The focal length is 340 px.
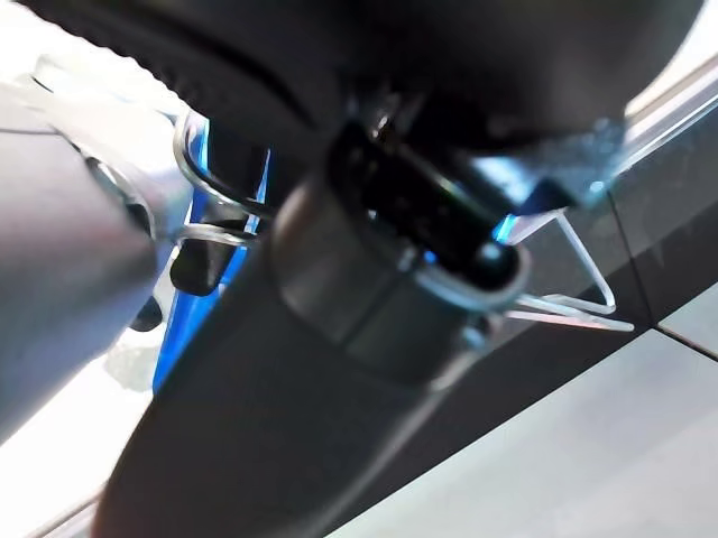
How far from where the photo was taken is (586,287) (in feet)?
1.80

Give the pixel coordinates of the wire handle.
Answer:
(567, 308)

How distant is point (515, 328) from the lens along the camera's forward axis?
0.55 metres
